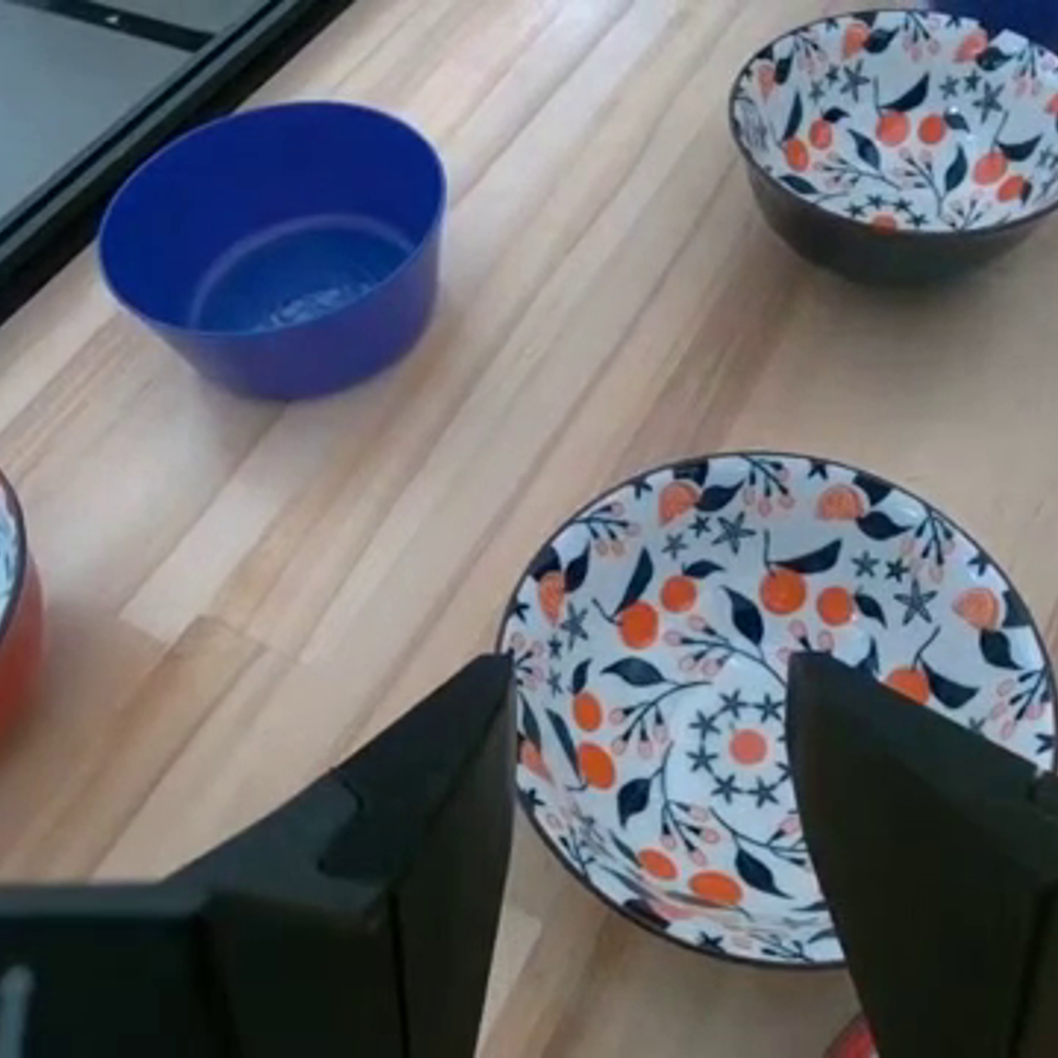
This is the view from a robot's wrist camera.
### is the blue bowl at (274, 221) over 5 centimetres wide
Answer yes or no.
Yes.

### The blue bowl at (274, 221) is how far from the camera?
37.3 centimetres.

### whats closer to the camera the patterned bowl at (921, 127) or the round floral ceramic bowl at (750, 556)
The round floral ceramic bowl.

